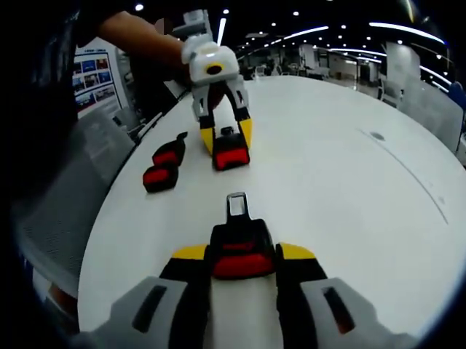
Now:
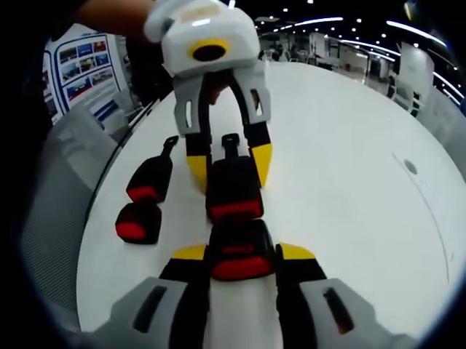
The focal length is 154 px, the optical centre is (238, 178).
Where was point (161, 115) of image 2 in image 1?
[169, 122]
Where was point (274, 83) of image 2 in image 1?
[262, 93]
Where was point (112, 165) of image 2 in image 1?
[130, 156]
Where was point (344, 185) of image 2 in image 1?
[310, 146]
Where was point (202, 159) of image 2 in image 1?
[210, 132]
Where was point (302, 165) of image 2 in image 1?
[278, 138]
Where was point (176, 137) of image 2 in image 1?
[186, 133]
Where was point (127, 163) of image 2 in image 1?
[145, 153]
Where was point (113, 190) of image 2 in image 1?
[134, 169]
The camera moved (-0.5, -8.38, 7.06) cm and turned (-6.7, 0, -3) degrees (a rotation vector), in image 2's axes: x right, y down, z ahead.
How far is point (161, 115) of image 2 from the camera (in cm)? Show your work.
Match in image 1: (169, 122)
Lens distortion: too large to triangulate
Depth by eye ≈ 40.1 cm
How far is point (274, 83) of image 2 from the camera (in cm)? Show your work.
Match in image 1: (262, 93)
Lens distortion: too large to triangulate
Depth by eye ≈ 49.2 cm
